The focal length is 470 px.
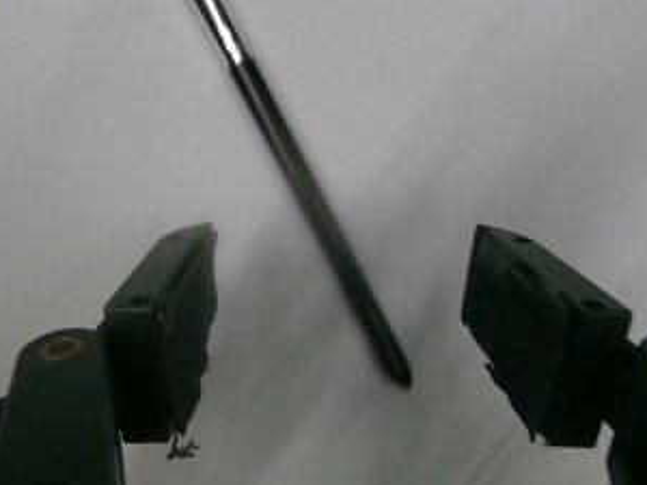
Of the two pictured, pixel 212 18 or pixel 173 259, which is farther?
pixel 212 18

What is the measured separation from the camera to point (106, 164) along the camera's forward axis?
0.409 feet

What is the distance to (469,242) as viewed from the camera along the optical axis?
0.139 meters

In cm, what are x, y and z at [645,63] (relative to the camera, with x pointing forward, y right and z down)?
(14.0, 9.3, -5.2)

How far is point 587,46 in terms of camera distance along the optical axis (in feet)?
0.451

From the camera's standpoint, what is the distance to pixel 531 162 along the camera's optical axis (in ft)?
0.456

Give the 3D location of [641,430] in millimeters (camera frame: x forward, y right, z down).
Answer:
(66, 43, 25)

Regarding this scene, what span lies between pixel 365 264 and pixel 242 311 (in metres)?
0.038

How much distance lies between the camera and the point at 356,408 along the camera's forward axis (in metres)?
0.140

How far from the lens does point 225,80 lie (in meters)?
0.126

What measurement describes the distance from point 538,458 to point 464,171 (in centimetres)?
9.2

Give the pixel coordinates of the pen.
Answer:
[313,208]

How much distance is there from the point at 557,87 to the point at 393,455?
0.389ft

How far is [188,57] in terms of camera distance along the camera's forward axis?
4.90 inches

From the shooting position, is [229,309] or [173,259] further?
[229,309]

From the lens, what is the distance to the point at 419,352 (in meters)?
0.141

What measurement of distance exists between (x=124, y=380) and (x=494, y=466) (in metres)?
0.124
